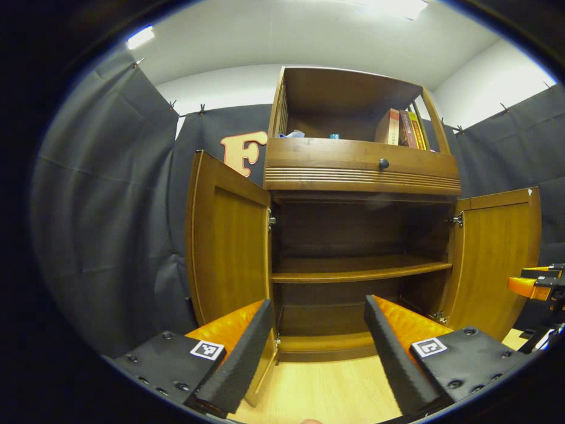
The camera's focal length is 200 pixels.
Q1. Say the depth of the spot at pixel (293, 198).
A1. Its depth is about 0.461 metres.

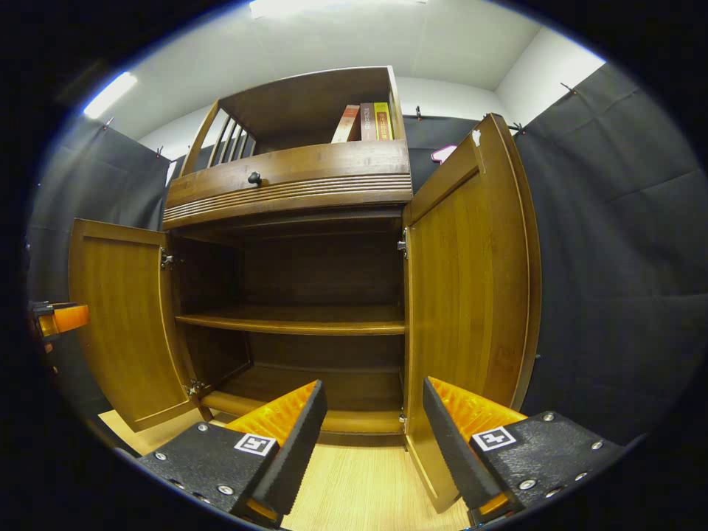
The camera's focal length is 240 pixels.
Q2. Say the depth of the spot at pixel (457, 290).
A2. Its depth is about 0.201 metres.

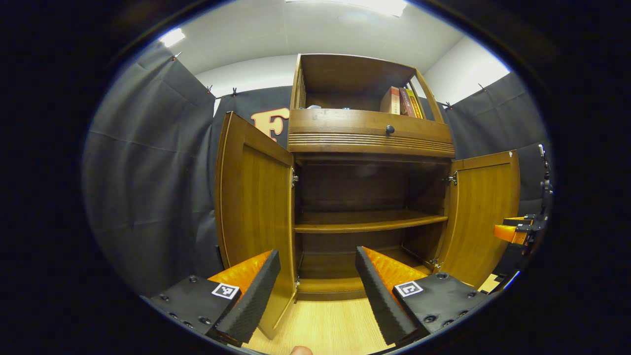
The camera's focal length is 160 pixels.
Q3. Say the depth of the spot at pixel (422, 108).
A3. Its depth is about 0.547 metres.

